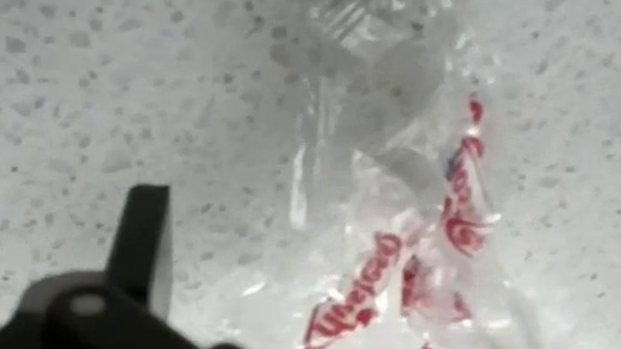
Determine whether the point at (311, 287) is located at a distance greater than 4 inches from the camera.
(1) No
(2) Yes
(2) Yes
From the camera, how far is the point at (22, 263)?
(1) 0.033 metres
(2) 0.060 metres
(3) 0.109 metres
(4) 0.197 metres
(4) 0.197 metres
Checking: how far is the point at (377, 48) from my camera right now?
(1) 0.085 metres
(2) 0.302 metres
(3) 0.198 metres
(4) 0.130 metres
(3) 0.198 metres
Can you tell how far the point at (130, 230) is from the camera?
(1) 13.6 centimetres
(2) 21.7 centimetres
(1) 13.6 centimetres
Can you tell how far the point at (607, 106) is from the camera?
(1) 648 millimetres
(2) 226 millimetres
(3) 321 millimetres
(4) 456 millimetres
(2) 226 millimetres
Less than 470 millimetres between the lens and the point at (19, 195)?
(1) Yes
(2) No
(1) Yes
